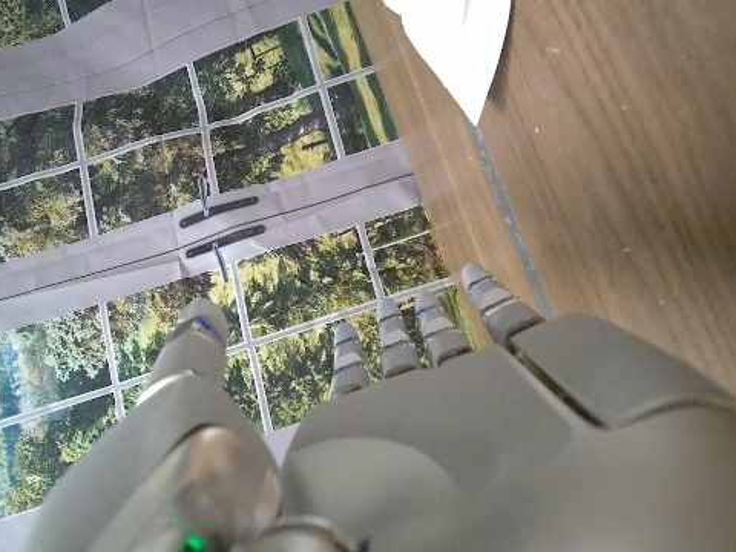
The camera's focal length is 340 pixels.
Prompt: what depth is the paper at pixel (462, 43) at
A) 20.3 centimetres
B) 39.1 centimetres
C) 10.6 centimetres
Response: A)

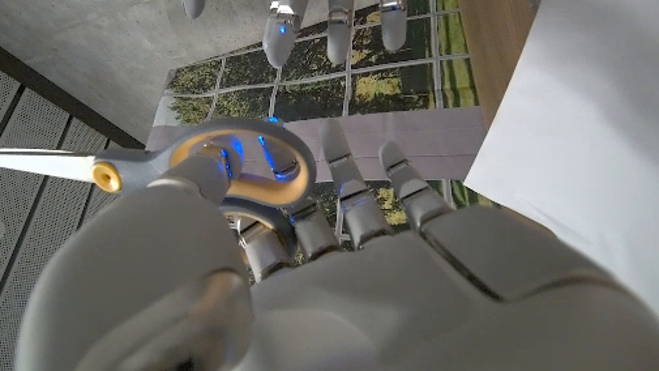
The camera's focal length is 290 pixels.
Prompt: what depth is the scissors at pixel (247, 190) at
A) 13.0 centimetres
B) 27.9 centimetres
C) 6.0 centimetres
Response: A)

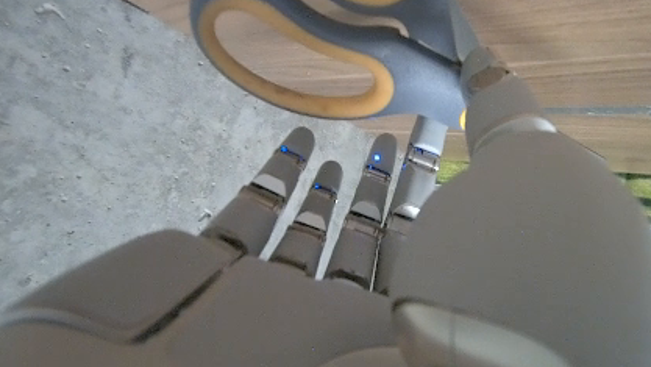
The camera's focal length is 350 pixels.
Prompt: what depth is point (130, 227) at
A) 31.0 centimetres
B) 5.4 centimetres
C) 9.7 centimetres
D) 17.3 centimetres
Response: A)

